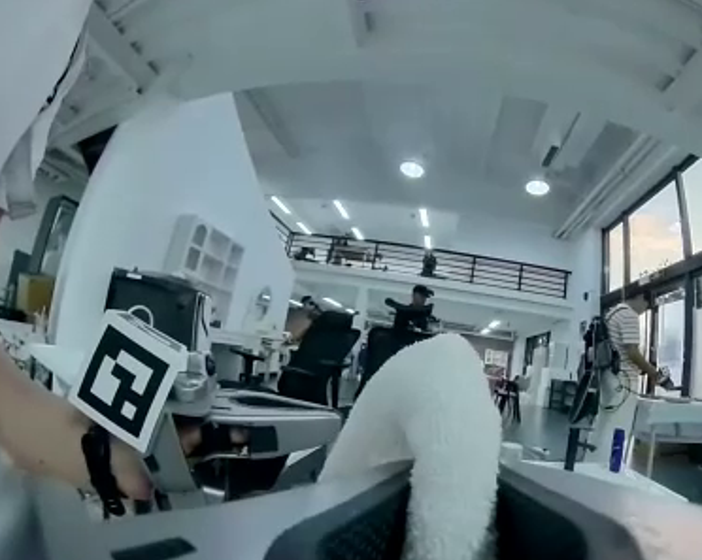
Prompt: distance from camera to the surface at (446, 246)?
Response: 8.35 meters from the camera.

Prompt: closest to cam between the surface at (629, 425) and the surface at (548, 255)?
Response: Closer: the surface at (629, 425)

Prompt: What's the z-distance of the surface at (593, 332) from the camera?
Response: That's 1.72 meters.

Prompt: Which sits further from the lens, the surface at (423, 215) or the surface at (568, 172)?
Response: The surface at (423, 215), it's more distant.

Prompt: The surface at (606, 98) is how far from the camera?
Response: 1.14 meters from the camera.

